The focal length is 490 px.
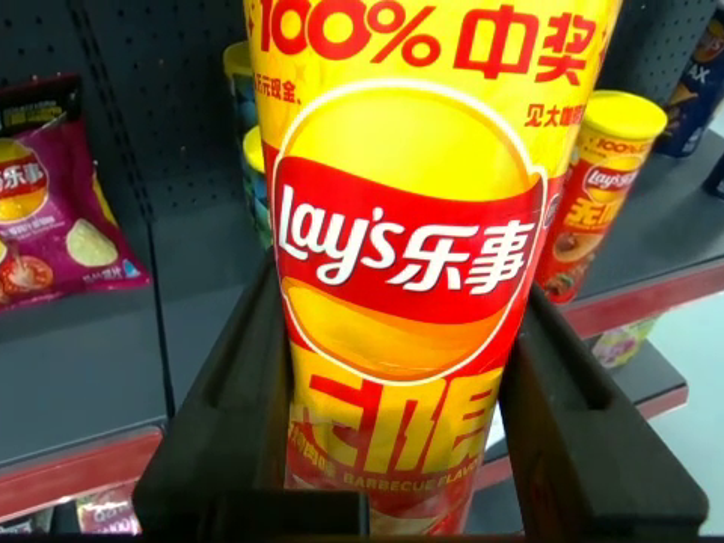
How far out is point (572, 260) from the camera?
50.6cm

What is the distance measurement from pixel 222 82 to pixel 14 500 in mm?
436

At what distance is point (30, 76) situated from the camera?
0.473 meters

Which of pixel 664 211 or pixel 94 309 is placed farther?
pixel 664 211

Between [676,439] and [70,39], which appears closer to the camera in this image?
[70,39]

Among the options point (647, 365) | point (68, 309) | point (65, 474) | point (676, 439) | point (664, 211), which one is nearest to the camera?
point (65, 474)

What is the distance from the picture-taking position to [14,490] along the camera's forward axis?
0.376 m

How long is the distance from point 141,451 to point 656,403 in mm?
940

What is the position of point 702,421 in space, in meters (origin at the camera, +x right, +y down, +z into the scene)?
(1.036, 0.457, 1.513)

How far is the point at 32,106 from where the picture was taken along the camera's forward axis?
0.462 meters

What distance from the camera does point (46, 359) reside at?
0.448 m

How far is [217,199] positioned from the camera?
620 millimetres

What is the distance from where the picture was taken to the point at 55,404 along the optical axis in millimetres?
412

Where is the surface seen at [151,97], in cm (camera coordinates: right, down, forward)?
(-22.4, -18.6, 52.1)

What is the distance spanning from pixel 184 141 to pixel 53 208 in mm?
161

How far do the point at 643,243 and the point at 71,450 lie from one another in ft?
2.084

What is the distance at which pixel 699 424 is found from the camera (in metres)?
1.515

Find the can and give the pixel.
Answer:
(414,227)
